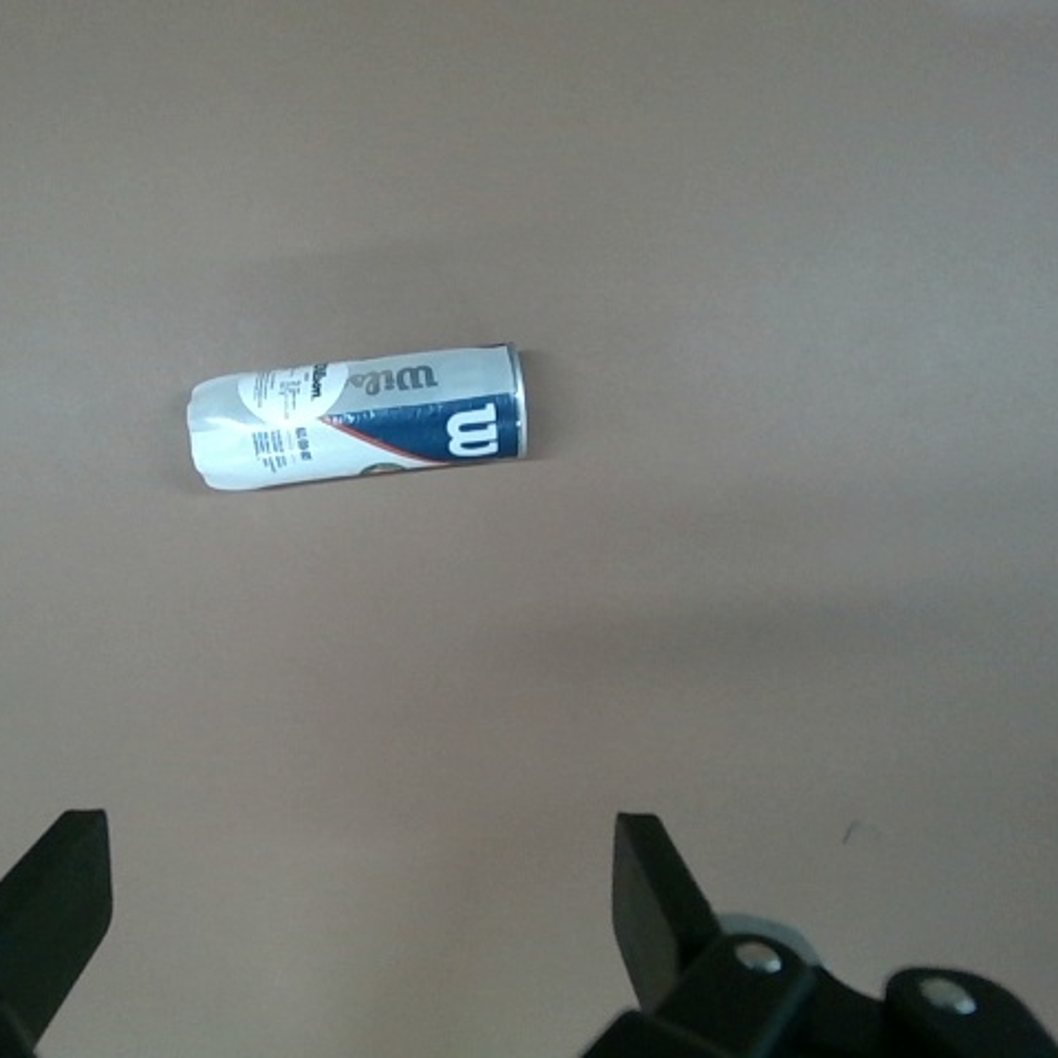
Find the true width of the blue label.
1.3 in
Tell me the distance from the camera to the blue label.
20.8 in
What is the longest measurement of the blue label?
4.0 in
